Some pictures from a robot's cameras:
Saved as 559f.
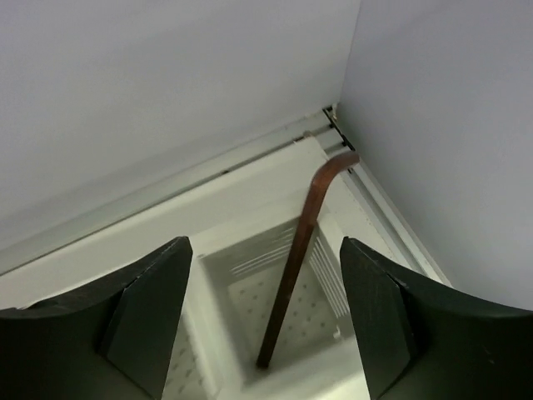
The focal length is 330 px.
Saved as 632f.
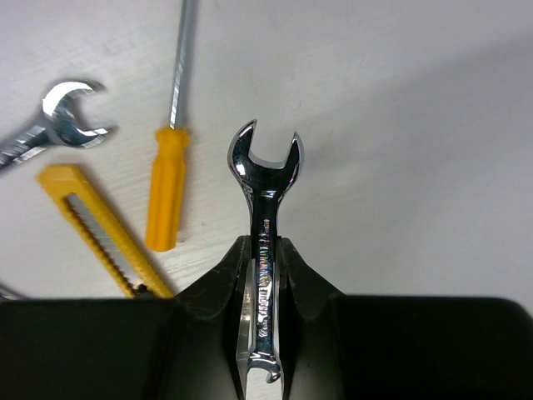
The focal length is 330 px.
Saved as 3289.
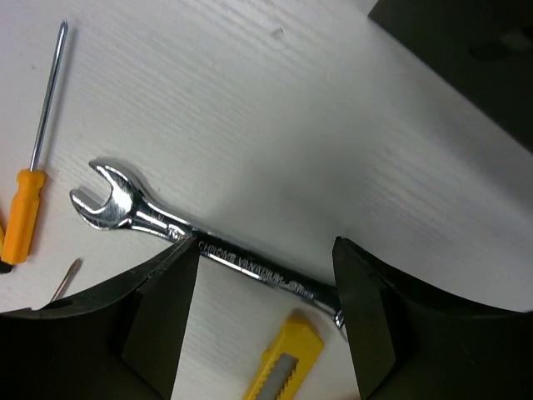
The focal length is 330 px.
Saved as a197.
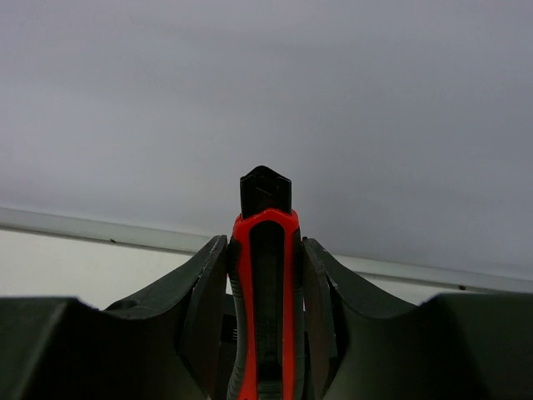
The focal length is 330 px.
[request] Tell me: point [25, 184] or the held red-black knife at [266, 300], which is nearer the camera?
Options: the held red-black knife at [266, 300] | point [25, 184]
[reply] the held red-black knife at [266, 300]
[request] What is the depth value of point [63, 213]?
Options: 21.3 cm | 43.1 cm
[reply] 43.1 cm
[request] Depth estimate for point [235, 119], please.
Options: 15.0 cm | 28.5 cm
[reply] 28.5 cm
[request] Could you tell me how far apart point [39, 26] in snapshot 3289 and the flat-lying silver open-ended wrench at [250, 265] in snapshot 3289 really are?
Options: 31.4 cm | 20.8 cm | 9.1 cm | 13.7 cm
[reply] 13.7 cm
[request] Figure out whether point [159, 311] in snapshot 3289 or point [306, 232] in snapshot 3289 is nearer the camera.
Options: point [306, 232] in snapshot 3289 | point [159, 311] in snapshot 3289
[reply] point [159, 311] in snapshot 3289
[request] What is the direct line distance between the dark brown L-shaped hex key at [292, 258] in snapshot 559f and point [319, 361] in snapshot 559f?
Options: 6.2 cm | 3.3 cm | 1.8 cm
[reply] 6.2 cm
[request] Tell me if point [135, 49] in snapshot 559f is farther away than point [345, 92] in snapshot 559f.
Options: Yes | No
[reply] No
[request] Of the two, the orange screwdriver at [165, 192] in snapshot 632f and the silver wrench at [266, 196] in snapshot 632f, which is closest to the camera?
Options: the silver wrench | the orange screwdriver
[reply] the silver wrench
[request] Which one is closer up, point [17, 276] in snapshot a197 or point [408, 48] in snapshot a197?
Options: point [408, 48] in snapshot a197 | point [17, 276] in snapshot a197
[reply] point [408, 48] in snapshot a197
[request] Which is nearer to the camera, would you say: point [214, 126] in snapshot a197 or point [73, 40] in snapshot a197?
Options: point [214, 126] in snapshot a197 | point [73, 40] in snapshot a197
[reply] point [73, 40] in snapshot a197
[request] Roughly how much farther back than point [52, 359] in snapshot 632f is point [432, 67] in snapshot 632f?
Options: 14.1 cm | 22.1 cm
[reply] 14.1 cm
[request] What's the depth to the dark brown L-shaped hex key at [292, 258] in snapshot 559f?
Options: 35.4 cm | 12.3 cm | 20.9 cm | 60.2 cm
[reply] 20.9 cm
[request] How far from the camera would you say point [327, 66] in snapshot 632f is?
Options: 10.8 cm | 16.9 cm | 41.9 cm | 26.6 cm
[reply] 16.9 cm
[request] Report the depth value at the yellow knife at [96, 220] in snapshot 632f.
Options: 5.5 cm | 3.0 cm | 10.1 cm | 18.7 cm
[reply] 18.7 cm
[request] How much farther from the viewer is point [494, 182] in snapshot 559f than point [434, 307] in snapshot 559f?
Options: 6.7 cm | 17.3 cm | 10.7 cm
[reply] 17.3 cm
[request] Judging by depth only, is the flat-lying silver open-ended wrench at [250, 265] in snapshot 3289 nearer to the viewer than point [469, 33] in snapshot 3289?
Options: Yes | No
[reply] No
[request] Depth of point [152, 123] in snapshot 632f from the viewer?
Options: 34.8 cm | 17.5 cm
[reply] 17.5 cm
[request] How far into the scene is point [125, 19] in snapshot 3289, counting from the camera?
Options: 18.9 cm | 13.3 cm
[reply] 13.3 cm
